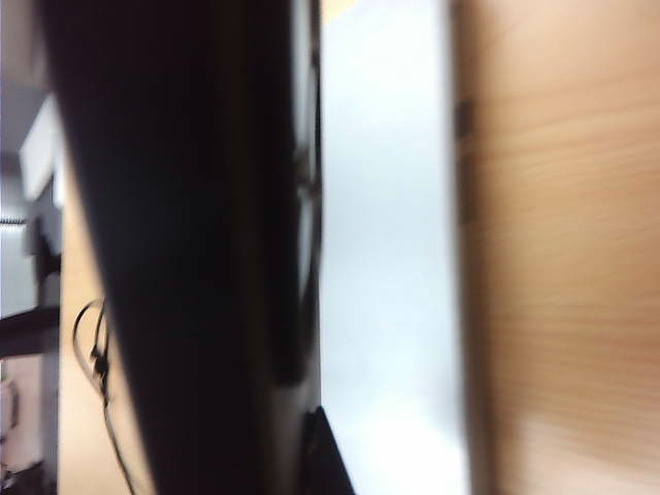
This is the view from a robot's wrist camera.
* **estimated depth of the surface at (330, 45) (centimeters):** 23
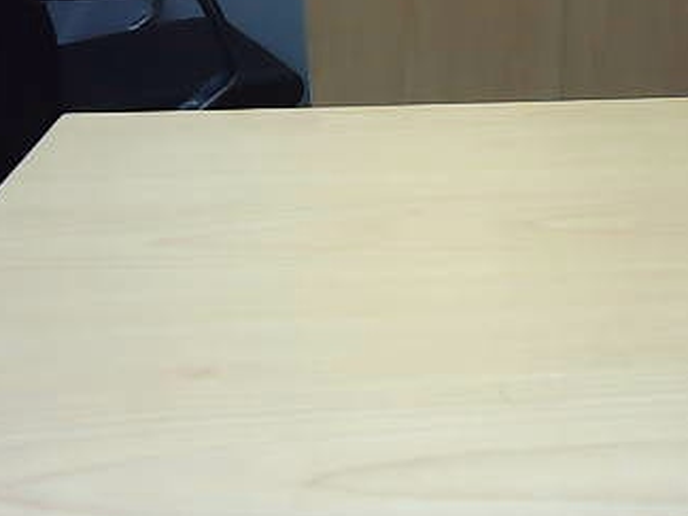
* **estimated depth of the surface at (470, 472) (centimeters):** 35
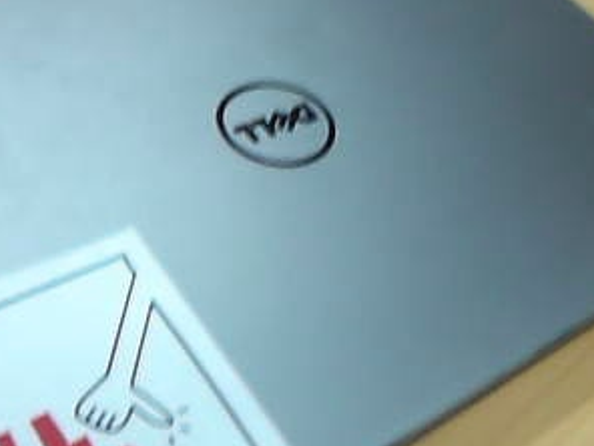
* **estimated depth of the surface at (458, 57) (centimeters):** 35
